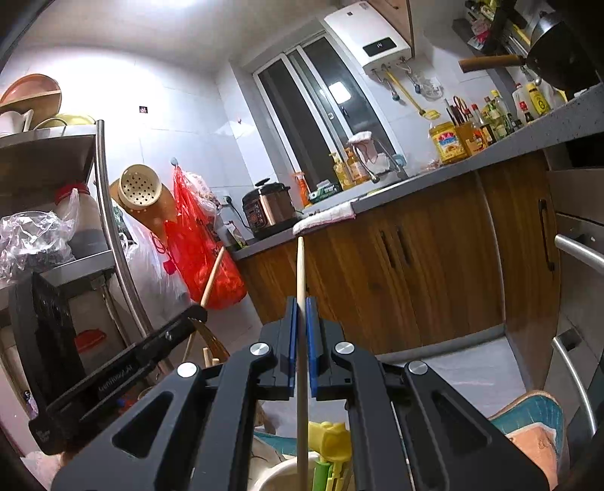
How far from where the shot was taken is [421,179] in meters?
0.714

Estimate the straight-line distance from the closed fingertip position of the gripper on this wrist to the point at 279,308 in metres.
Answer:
1.066

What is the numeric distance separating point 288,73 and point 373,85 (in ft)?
2.542

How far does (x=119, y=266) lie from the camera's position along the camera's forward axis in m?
0.413

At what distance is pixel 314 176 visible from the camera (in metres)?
1.635

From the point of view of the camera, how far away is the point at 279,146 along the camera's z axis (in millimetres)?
1657

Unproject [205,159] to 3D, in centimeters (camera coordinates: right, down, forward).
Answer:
(-56.1, -52.7, 124.1)

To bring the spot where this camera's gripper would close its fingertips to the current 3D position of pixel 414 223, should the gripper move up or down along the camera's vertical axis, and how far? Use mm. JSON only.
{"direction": "up", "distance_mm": 128}

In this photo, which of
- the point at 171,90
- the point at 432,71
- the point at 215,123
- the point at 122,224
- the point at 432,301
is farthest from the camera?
the point at 215,123

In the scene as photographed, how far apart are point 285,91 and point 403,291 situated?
1691 millimetres

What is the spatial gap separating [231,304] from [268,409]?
58.3 cm

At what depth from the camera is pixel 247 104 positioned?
144.6 cm

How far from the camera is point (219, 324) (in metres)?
1.007

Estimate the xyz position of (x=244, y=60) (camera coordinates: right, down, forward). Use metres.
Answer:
(-0.462, -1.596, 1.469)

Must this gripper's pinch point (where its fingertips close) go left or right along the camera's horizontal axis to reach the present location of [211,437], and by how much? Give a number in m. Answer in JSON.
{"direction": "left", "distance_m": 0.023}

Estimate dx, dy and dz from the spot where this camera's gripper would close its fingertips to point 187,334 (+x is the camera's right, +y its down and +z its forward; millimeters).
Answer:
(-83, 27, 18)

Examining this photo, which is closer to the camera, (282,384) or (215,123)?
(282,384)

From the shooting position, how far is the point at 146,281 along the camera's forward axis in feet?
1.953

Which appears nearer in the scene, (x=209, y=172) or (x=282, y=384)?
(x=282, y=384)

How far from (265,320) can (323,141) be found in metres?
1.260

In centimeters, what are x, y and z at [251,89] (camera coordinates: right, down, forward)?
(-39.1, -129.9, 155.4)

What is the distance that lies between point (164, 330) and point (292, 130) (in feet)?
5.849

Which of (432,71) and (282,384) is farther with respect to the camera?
(432,71)

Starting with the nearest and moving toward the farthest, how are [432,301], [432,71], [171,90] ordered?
[432,301]
[432,71]
[171,90]

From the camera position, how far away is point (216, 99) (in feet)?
4.794

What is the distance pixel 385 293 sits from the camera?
89.4 centimetres

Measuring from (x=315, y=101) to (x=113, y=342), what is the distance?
1875 mm
